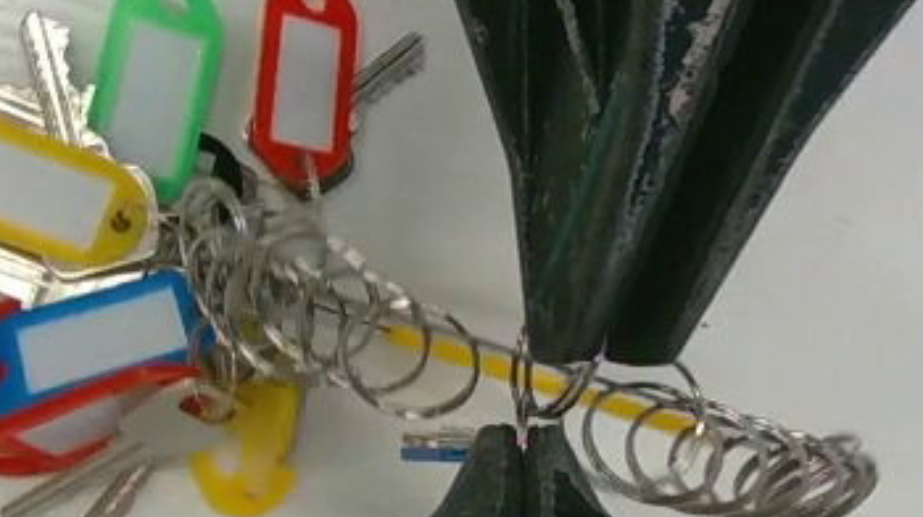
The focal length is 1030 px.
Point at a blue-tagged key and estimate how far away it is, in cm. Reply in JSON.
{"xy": [43, 352], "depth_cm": 19.5}
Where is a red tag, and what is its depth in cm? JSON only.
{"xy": [307, 67], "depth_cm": 23.3}
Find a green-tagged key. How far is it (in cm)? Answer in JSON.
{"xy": [159, 59], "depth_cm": 21.4}
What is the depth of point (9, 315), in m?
0.199
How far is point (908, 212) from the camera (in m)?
0.350
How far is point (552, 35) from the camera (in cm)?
13.8
